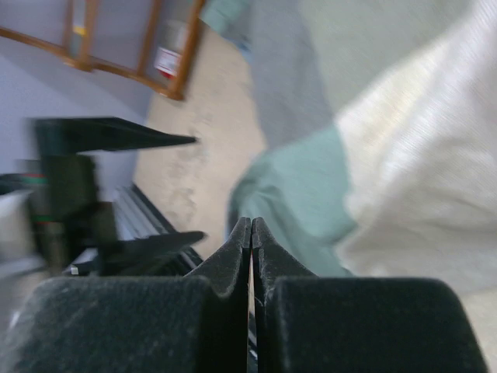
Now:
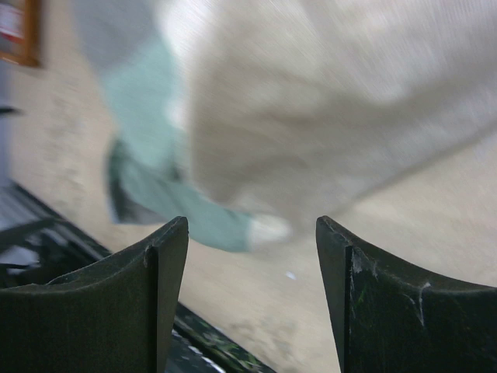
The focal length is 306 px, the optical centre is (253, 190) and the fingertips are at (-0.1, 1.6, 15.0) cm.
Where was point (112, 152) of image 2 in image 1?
[236, 187]
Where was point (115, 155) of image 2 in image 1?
[239, 190]
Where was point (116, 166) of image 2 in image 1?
[238, 200]
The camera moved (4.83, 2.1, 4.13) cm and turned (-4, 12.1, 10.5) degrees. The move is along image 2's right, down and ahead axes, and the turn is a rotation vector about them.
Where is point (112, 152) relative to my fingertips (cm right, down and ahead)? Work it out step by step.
Match in image 1: (236, 187)
Lens distortion: small
Corrected for the turn = (236, 187) rotated by (4, -12.1, -10.5) degrees = (167, 174)
Shift in x = 167 - 112 = 55 px
Pixels from centre = 167 - 253 = -86 px
Depth = (focal length × move right - pixels from centre × move ahead) / shift = (306 × 4.83 - (-86) × 4.13) / 55 = (1477.98 - (-355.18)) / 55 = 1833.16 / 55 = 33.3 cm
Right of the camera = (x - centre x) × depth / focal length = (112 - 253) × 33.3 / 306 = -15.3 cm
Down from the camera = (y - centre y) × depth / focal length = (152 - 190) × 33.3 / 306 = -4.1 cm
Offset = (right, down, depth) - fingertips = (-15.3, -4.1, 33.3) - (-0.1, 1.6, 15.0) = (-15.2, -5.7, 18.3) cm
Between the fingers? no
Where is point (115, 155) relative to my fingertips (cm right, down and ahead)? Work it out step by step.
Match in image 1: (239, 190)
Lens distortion: small
Corrected for the turn = (239, 190) rotated by (4, -12.1, -10.5) degrees = (171, 177)
Shift in x = 171 - 115 = 56 px
Pixels from centre = 171 - 253 = -82 px
Depth = (focal length × move right - pixels from centre × move ahead) / shift = (306 × 4.83 - (-82) × 4.13) / 56 = (1477.98 - (-338.66)) / 56 = 1816.64 / 56 = 32.4 cm
Right of the camera = (x - centre x) × depth / focal length = (115 - 253) × 32.4 / 306 = -14.6 cm
Down from the camera = (y - centre y) × depth / focal length = (155 - 190) × 32.4 / 306 = -3.7 cm
Offset = (right, down, depth) - fingertips = (-14.6, -3.7, 32.4) - (-0.1, 1.6, 15.0) = (-14.5, -5.3, 17.4) cm
Between the fingers? no
